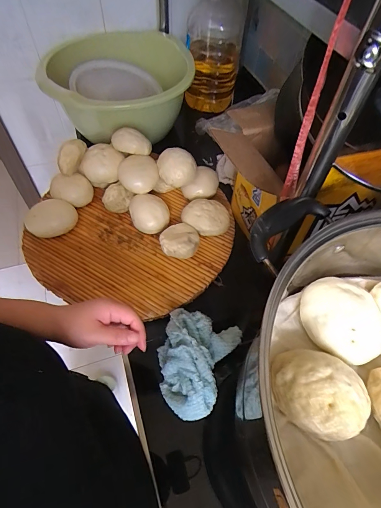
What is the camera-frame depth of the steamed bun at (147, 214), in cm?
64.4
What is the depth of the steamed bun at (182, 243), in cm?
60.5
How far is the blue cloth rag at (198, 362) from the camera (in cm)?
48.8
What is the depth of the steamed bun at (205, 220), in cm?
64.5
